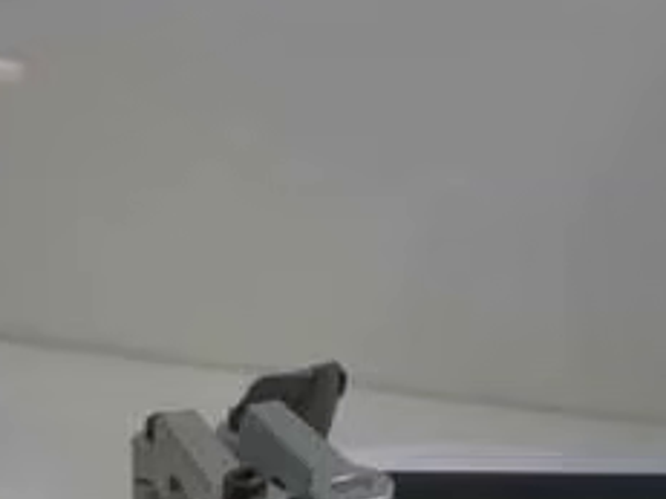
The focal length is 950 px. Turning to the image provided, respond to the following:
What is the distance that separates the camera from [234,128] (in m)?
0.623

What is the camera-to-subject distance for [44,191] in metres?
0.643

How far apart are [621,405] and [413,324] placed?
151mm

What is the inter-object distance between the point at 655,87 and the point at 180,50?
31.0 centimetres

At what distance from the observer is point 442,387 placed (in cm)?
63.6

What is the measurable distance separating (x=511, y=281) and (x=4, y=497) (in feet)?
1.063

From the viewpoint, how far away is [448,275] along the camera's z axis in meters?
0.624

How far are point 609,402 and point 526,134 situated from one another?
0.622 ft

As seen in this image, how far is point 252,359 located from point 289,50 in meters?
0.203

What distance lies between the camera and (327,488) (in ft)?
0.496

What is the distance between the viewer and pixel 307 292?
63.6 cm

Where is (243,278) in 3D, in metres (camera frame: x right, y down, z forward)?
(-0.055, 0.018, 0.639)

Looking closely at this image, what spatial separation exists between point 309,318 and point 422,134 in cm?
14.2

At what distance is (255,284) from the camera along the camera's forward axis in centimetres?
63.9

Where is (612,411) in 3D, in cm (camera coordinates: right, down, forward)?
(18.9, 10.9, 62.8)

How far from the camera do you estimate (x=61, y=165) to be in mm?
639

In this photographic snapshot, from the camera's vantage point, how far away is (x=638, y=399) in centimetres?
62.5

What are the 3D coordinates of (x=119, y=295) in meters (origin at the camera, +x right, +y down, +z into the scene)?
(-0.135, 0.028, 0.649)
